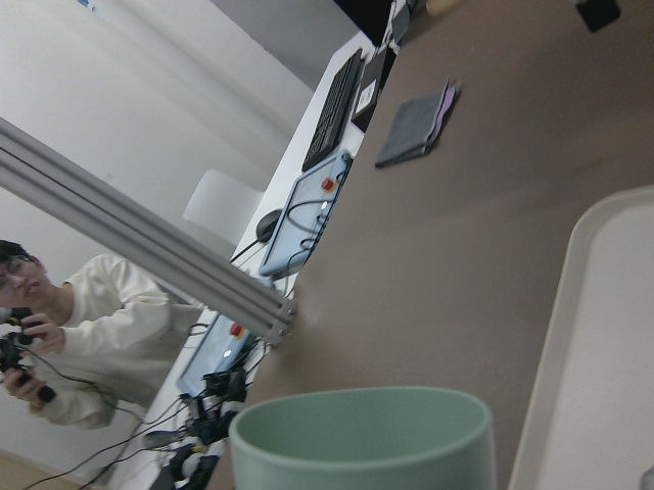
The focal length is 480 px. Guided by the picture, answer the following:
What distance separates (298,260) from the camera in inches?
38.92

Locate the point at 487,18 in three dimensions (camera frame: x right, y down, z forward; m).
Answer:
(0.211, -0.301, 0.624)

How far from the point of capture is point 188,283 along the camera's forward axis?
0.675 metres

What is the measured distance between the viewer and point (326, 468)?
121 mm

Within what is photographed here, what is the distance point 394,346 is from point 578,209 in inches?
9.02

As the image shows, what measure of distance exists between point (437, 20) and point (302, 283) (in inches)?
18.39

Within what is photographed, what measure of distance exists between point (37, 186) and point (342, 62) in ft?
3.402

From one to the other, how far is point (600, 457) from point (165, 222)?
56.0 centimetres

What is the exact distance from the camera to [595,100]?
421 millimetres

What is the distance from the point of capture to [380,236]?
0.636m

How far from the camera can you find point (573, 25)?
0.483m

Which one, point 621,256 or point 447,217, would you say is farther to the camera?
point 447,217

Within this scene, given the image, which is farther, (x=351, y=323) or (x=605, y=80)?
(x=351, y=323)

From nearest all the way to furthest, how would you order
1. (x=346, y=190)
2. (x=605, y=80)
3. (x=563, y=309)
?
(x=563, y=309) < (x=605, y=80) < (x=346, y=190)

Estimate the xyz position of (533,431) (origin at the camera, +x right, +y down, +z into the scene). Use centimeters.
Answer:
(14.9, 13.3, 34.2)

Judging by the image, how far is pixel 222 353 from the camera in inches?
41.10

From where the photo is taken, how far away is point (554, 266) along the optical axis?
1.271 ft

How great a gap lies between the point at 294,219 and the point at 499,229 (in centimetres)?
68.5

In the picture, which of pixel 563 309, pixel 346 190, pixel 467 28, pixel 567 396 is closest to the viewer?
pixel 567 396

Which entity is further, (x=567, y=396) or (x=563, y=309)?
(x=563, y=309)

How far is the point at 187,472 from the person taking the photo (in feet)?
2.509

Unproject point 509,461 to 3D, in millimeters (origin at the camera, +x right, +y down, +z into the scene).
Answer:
(134, 158, 348)

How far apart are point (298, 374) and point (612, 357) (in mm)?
430
